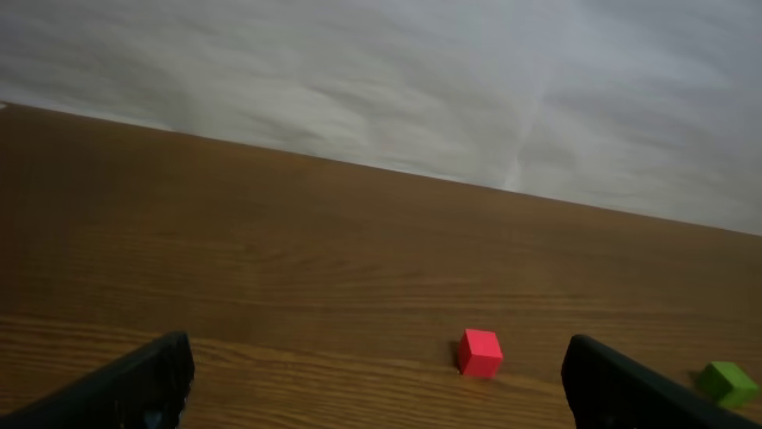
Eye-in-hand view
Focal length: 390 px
> Vertical misalignment, gripper frame, to the green cube at column 723, row 381: how much and which way, in meters? Number only. Use signs: + is up.
-0.207
> how far do the fingers have to go forward to get to the red cube at column 480, row 355
Report lengths in meters. Number only.
0.157
> Compared with the jaws, is the green cube at column 723, row 381 on the left or the right?
right
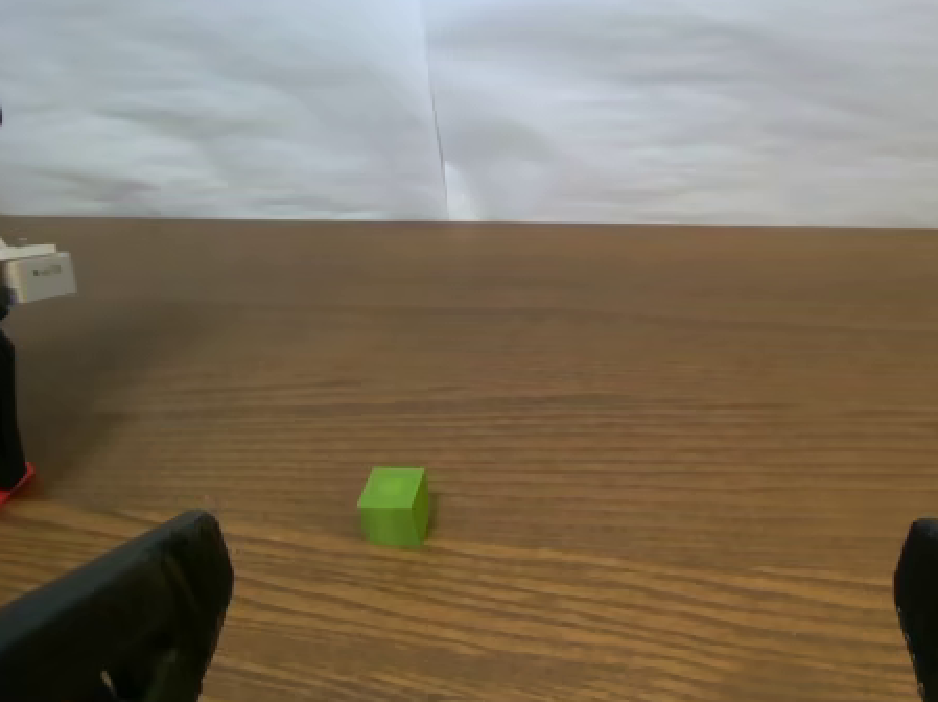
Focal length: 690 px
> how far do the fingers have to go forward to get to the green cube at column 397, row 502
Report lengths in meters. Number only.
0.173
> Compared with the jaws, is the green cube at column 397, row 502 on the left or the right?
left
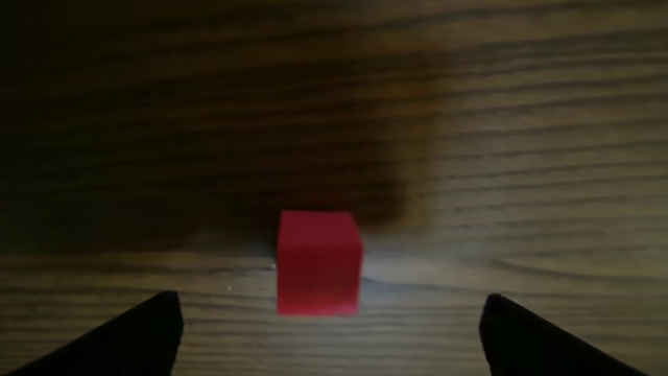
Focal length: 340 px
> how far do the fingers have to go forward to get to the red cube at column 318, row 262
Report lengths in meters. Number only.
0.010
